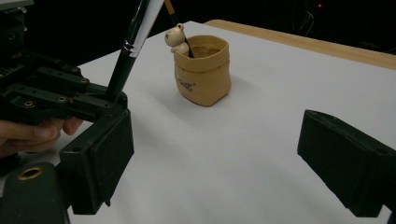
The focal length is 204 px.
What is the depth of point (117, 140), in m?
0.079
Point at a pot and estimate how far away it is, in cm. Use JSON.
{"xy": [203, 78], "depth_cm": 26.2}
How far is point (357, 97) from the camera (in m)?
0.266
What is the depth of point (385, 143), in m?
0.209
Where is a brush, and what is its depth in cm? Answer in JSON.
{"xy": [136, 42], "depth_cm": 13.7}
